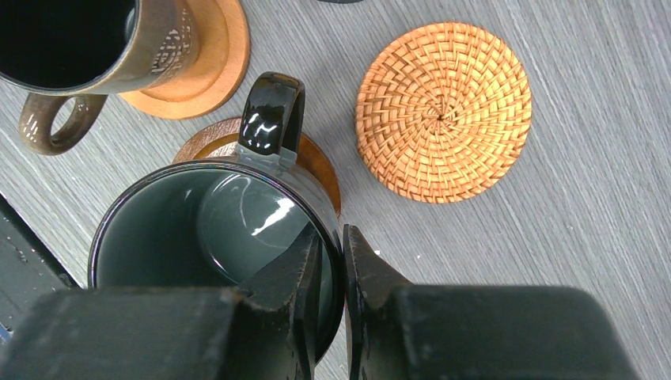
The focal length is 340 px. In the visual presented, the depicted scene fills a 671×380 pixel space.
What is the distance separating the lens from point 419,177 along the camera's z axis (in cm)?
21.4

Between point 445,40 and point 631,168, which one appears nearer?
point 445,40

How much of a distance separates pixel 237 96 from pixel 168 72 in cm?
5.4

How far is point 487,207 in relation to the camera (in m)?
0.225

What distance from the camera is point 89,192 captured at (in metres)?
0.220

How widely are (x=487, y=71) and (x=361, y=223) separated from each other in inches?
4.72

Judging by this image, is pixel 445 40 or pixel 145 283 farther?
pixel 445 40

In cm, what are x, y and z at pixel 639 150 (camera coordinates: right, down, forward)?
(19.4, -2.7, 21.7)

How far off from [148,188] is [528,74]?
213 mm

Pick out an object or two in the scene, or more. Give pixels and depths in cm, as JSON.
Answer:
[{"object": "brown wooden coaster", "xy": [316, 162], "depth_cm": 20.5}, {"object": "wicker coaster", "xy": [443, 111], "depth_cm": 20.5}, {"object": "dark teal cup", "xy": [214, 237], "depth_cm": 16.7}]

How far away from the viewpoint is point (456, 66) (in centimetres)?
19.9

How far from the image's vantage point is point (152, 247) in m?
0.140

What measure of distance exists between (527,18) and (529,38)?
11 millimetres

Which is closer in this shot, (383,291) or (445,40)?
(383,291)

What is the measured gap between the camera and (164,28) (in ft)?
0.425

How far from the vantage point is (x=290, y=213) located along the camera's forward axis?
156mm

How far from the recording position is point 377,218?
22.6cm

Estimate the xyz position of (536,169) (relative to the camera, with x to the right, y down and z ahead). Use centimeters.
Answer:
(12.9, -1.4, 22.0)
